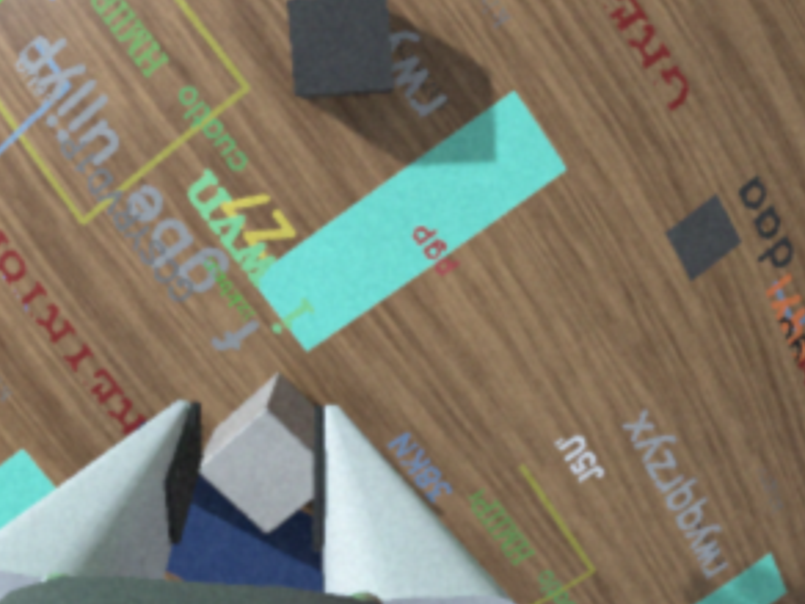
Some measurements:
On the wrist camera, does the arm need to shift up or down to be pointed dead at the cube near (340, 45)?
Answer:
Up.
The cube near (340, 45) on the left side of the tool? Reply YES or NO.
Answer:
NO.
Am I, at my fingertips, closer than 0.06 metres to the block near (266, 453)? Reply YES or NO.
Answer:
NO.
